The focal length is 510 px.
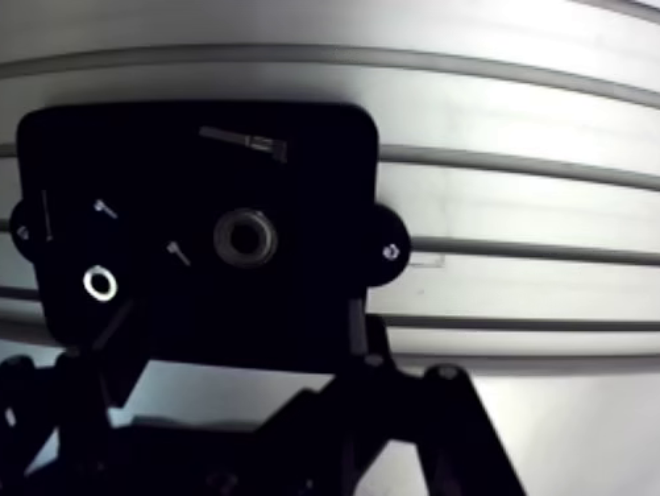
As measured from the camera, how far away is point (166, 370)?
1.017 ft

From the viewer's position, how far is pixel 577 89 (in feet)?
0.802

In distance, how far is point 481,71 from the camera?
0.244 m

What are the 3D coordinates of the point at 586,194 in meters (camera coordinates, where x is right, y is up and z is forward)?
(0.148, 0.032, 0.264)

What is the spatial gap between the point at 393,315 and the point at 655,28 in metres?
0.234

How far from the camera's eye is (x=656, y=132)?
24.7 cm

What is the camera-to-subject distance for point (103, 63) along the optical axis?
0.804 feet

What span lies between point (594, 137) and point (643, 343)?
6.21 inches

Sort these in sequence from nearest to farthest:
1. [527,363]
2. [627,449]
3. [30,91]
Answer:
[30,91] → [527,363] → [627,449]

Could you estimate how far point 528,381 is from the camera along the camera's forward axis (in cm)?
30.6

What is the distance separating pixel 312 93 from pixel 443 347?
0.172 metres

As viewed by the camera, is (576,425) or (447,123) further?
(576,425)

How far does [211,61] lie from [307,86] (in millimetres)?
52

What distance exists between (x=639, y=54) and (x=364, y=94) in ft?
0.526

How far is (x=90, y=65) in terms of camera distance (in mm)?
245

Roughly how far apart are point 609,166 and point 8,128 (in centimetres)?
35.7

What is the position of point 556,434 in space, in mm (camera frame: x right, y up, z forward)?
(165, -135, 323)

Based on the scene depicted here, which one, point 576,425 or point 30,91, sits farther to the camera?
point 576,425

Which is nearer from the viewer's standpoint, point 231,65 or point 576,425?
point 231,65

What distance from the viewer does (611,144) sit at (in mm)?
251

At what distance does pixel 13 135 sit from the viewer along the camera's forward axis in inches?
10.14

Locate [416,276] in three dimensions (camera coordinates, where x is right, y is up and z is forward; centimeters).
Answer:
(5.0, -1.6, 28.7)

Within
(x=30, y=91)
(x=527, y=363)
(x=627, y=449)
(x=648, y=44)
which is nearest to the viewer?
(x=648, y=44)
